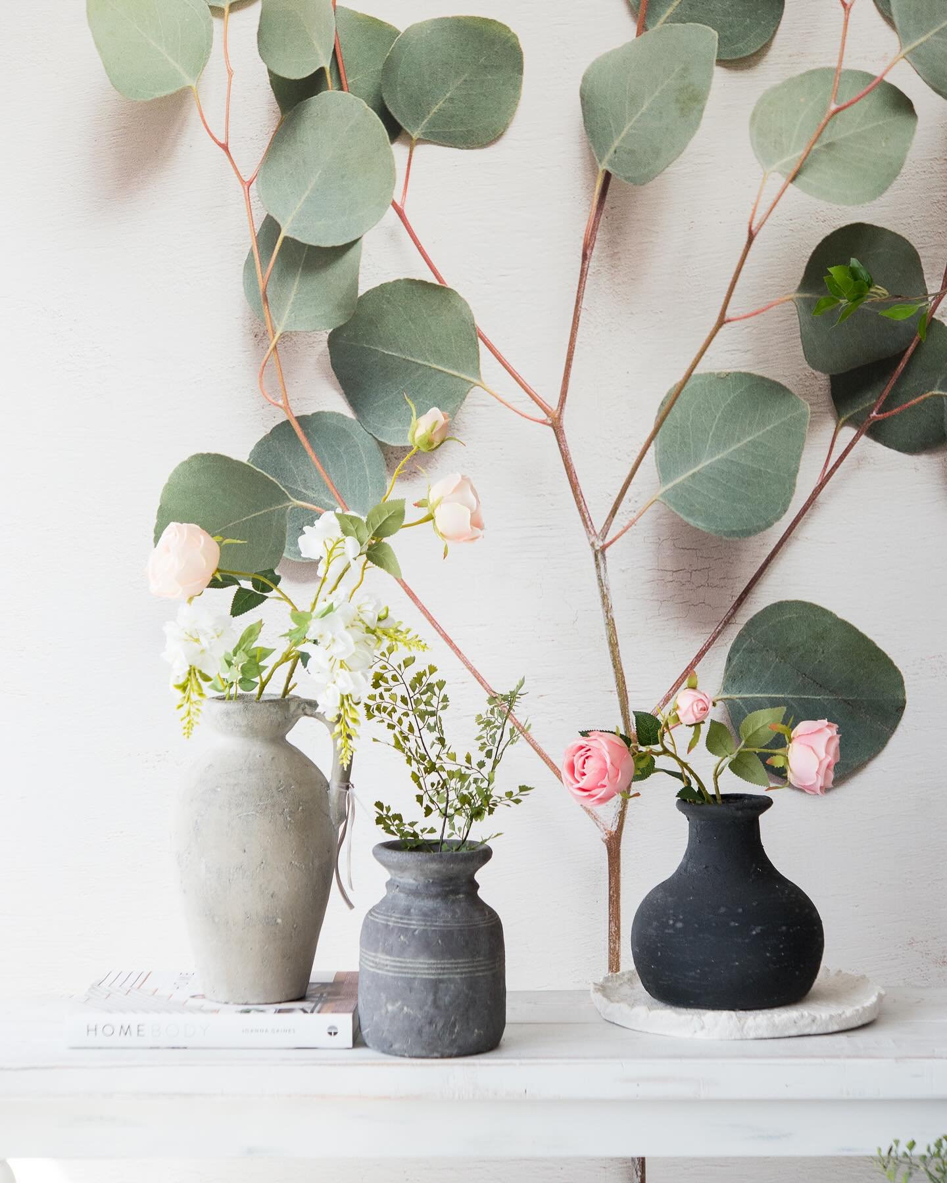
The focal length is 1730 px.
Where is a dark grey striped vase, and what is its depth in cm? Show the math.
Location: (432, 958)
Edges: (430, 852), (435, 1055)
Apparent size = √((435 - 430)² + (1055 - 852)²) = 203 px
True size ≈ 18.3 cm
Depth = focal length · true size / apparent size = 1730 · 18.3 / 203 = 156.0 cm
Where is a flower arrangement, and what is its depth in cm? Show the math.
Location: (735, 756)
Edges: (562, 761), (840, 744)
Apparent size = √((840 - 562)² + (761 - 744)²) = 279 px
True size ≈ 26.4 cm
Depth = focal length · true size / apparent size = 1730 · 26.4 / 279 = 163.7 cm
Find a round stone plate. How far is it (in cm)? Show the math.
Location: (775, 1023)
Edges: (597, 1009), (878, 1009)
Apparent size = 878 - 597 = 281 px
True size ≈ 26.2 cm
Depth = focal length · true size / apparent size = 1730 · 26.2 / 281 = 161.3 cm
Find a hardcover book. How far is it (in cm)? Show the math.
Location: (207, 1017)
Edges: (70, 1013), (356, 1015)
Apparent size = √((356 - 70)² + (1015 - 1013)²) = 286 px
True size ≈ 26.2 cm
Depth = focal length · true size / apparent size = 1730 · 26.2 / 286 = 158.5 cm
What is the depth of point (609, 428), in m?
1.906
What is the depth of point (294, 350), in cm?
190.6
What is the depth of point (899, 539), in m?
1.897
